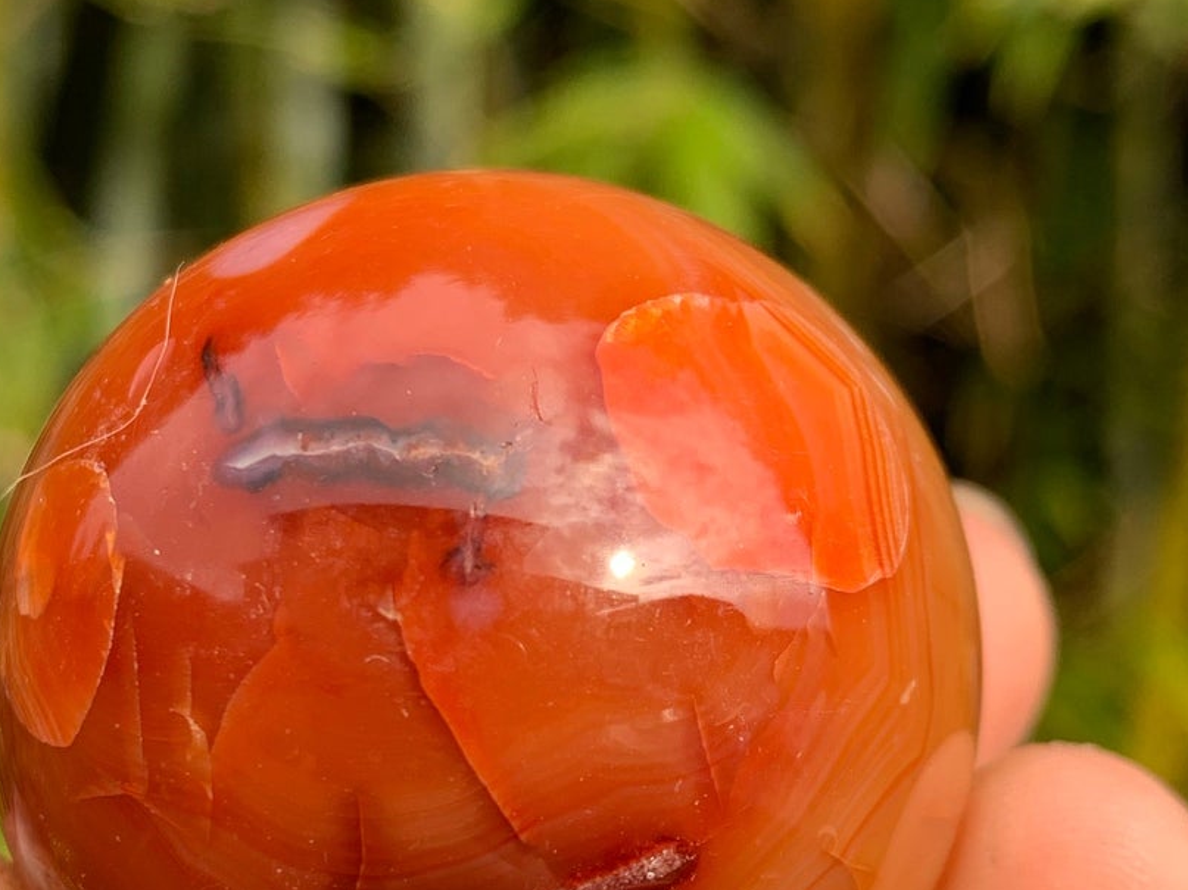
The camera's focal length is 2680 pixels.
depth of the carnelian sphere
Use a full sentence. The carnelian sphere appears at a camera distance of 4.9in.
